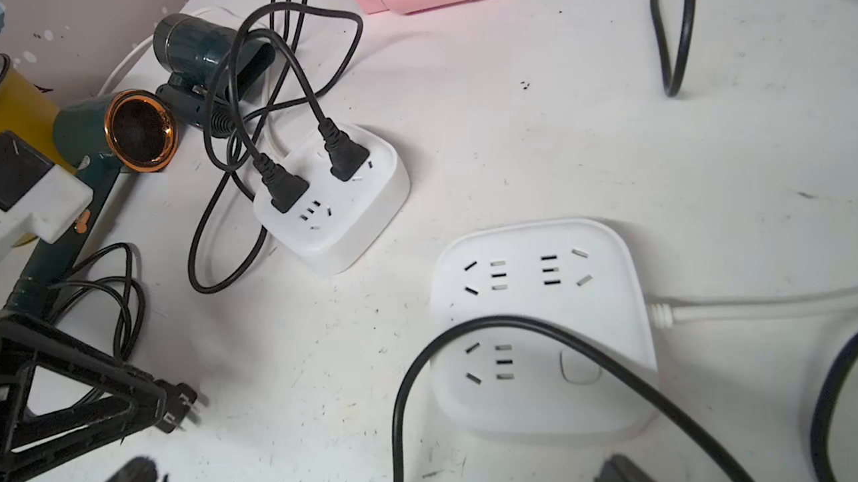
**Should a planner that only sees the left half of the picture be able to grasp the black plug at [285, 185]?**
yes

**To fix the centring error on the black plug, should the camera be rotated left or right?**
left

